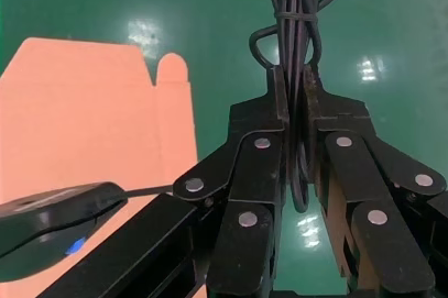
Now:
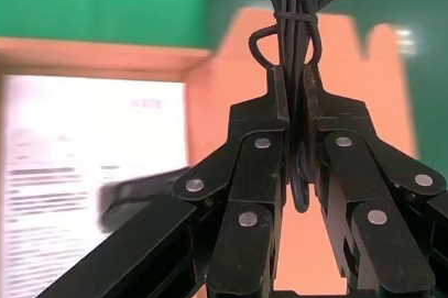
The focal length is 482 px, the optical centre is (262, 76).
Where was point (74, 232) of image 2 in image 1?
out of view
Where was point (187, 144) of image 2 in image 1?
out of view
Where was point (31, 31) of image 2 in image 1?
out of view
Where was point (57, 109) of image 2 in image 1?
out of view
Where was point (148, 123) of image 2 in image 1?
out of view
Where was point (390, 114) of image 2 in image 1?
[180, 133]
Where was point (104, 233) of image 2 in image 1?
out of view
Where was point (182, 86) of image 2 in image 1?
out of view
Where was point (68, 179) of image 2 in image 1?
out of view
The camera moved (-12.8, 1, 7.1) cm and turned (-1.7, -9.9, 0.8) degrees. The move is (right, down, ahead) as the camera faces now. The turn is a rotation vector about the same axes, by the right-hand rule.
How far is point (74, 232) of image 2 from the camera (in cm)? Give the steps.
Same point in image 1: out of view, so can't triangulate
Depth ~ 36.6 cm
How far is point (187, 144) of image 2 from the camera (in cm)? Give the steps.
Same point in image 1: out of view, so can't triangulate
Depth ~ 43.1 cm
